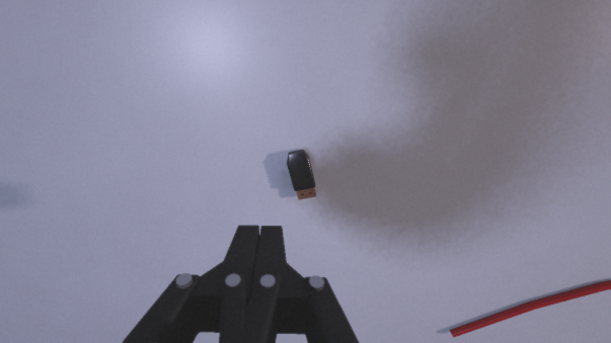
**How does the arm need to move the fingertips, in the gripper frame, to reach the spot at pixel column 508, row 299? Use a full sentence.**
The arm brings its fingertips to the spot at pixel column 508, row 299 by translating the gripper 21.1 cm right, 13.6 cm down and 7.5 cm forward.

**In the picture from the camera on the wrist, what's the up/down difference between the spot at pixel column 113, row 91 and the gripper's direction line? Use a full sentence.**
The up/down offset of the spot at pixel column 113, row 91 from the tool axis, in the gripper frame, is 4.5 cm up.

**Looking through the wrist camera, do I go up or down to face the spot at pixel column 99, row 11 head-on? Use a full sentence.**
For the fingers to point right at the spot at pixel column 99, row 11, the wrist-cam view says move up.

**How far left/right must the TCP travel to sit in line with the plug at column 301, row 174? Use a full sentence.**
The horizontal offset in the image from the tool tip to the plug at column 301, row 174 is 2.1 cm right.

**Along the approach axis, how far is the plug at column 301, row 174 ahead of the jaws? Use a full sentence.**
The fingertips would draw level with the plug at column 301, row 174 after a forward move of 8.0 cm.

**Which way is the spot at pixel column 99, row 11 from the fingertips, left or right, and how far? Use a full sentence.**
The lateral shift required before the jaws line up with the spot at pixel column 99, row 11 is 10.5 cm left.

**how far till the fingertips are even with the spot at pixel column 99, row 11
Use a full sentence.**
Along the gripper's pointing direction, the spot at pixel column 99, row 11 lies ahead of the fingertips by 9.9 cm.

